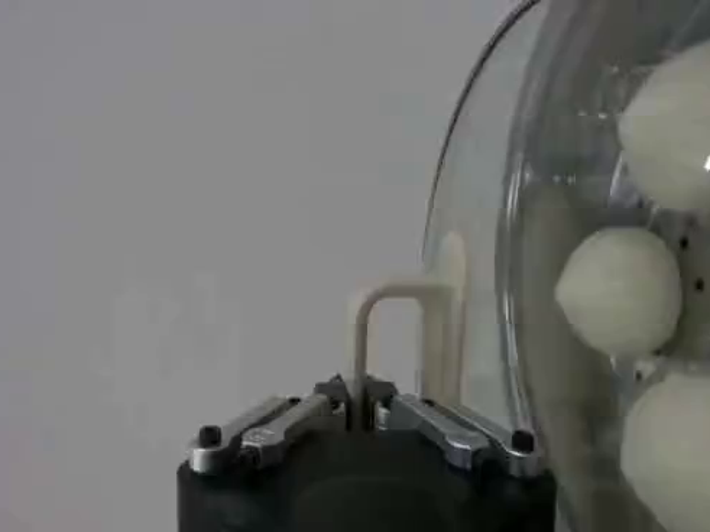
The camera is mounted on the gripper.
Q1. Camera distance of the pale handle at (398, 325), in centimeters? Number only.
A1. 53.7

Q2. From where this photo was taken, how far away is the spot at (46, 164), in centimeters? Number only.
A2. 48.7

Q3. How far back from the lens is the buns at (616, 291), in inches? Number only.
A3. 10.4

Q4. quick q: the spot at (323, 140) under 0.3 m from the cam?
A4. No.

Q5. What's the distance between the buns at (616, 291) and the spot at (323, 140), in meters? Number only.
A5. 0.337

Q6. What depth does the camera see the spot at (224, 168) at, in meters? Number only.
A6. 0.507

